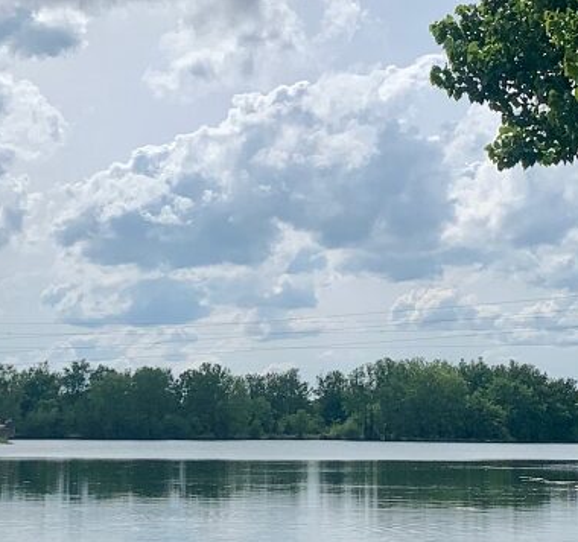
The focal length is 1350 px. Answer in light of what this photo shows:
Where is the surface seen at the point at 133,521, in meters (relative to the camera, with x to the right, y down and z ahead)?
(-5.53, 8.85, 47.82)

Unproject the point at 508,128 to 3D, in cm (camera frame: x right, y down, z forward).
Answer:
(339, -221, 2107)

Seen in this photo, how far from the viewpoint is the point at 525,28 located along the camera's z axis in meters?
20.6

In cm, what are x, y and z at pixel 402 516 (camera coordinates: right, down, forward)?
(429, 935, 5211)

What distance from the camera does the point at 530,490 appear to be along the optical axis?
74.0 m

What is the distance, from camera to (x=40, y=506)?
56338mm

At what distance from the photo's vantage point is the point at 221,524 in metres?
47.5

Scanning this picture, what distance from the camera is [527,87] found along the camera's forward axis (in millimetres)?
21108

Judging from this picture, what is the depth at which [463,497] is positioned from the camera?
65615 mm

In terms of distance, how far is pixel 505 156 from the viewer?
21.0 m

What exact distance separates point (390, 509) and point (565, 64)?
4301 centimetres

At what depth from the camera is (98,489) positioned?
69.7 meters

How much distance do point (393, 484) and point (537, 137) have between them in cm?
6104

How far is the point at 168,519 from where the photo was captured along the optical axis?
49054 mm
